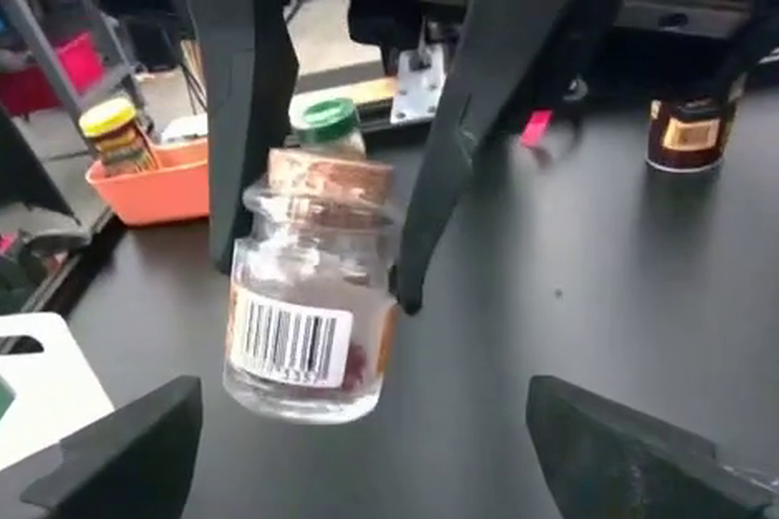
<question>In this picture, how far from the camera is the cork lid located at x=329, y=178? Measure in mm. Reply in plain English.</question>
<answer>113 millimeters from the camera.</answer>
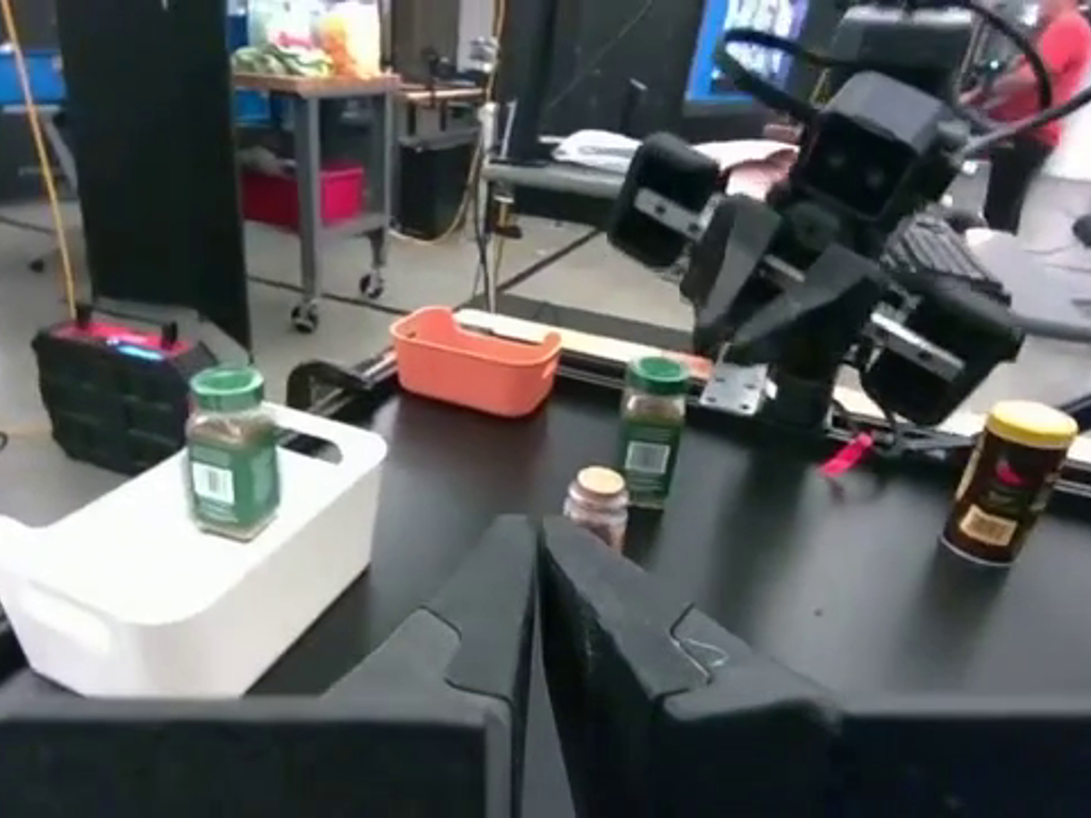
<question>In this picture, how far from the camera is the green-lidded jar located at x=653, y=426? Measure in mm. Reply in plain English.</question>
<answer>526 millimeters from the camera.</answer>
